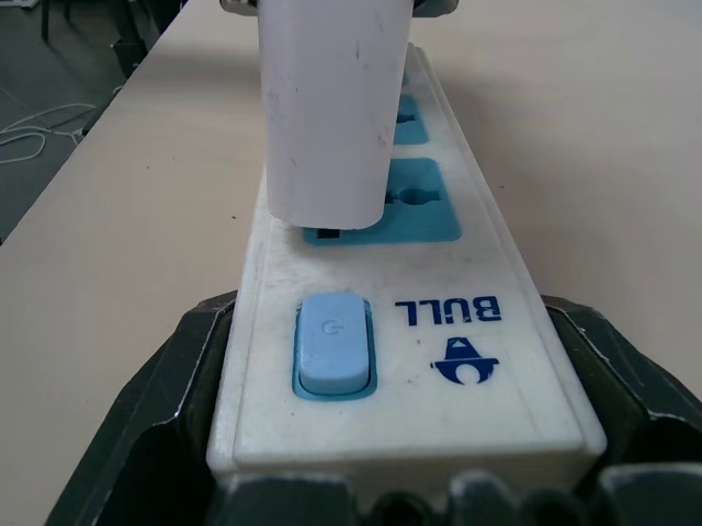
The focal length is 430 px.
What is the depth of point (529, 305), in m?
0.07
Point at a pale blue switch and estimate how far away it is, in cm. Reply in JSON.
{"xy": [332, 331], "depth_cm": 6.7}
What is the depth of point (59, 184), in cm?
17.3
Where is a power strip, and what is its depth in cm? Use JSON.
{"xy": [510, 413], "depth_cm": 6.1}
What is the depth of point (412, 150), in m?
0.11
